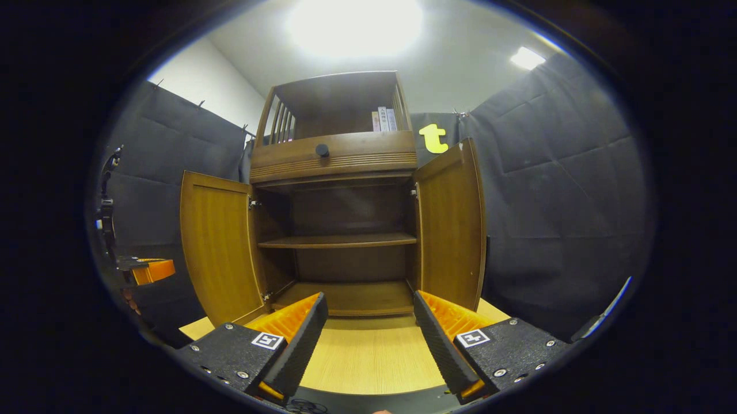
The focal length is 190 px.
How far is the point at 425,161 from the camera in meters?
1.250

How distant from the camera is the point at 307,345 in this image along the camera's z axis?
0.080 meters

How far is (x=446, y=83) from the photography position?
1.361 m

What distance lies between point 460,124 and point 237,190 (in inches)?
61.99

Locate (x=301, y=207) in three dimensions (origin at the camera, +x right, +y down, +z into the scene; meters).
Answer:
(-0.334, -0.023, 0.863)

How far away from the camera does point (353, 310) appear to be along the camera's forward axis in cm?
56.2

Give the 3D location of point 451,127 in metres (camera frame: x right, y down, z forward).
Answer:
(0.673, -0.791, 1.280)

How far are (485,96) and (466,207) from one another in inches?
61.52

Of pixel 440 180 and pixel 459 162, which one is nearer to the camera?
pixel 459 162

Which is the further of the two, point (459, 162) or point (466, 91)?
point (466, 91)

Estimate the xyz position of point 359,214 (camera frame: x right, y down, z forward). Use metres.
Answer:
(-0.048, 0.018, 0.878)

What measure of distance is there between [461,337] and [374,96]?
1041mm

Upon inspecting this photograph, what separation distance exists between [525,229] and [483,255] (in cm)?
66.8

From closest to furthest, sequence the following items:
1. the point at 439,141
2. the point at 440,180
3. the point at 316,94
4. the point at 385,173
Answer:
1. the point at 440,180
2. the point at 385,173
3. the point at 316,94
4. the point at 439,141

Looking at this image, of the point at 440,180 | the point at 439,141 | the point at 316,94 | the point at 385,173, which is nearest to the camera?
the point at 440,180

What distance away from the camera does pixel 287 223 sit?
0.794m

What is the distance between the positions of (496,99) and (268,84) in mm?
2227

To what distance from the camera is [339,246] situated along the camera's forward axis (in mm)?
520

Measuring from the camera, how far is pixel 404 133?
1.825 ft

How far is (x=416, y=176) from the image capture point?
531 mm

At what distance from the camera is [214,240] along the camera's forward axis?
35.5cm

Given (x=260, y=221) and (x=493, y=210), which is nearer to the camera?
(x=260, y=221)

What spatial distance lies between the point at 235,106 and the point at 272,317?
1982mm
